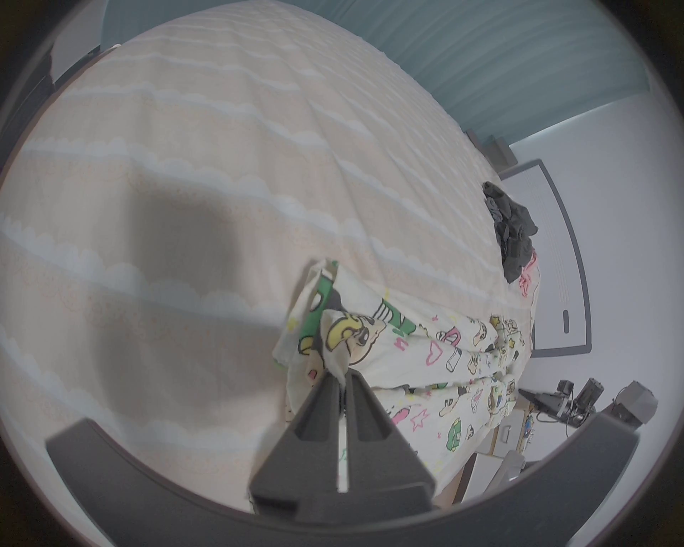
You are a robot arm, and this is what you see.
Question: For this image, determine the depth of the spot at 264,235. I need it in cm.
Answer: Around 10.9 cm.

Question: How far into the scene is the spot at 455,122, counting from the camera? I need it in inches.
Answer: The camera is 29.8 in from the spot at 455,122.

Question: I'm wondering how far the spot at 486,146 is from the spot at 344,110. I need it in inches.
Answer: Around 79.6 in, point to point.

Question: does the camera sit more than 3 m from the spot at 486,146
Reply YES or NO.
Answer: NO.

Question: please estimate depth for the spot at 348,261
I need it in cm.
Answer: Looks like 13.8 cm.

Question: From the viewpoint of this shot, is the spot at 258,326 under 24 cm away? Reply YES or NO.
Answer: YES.

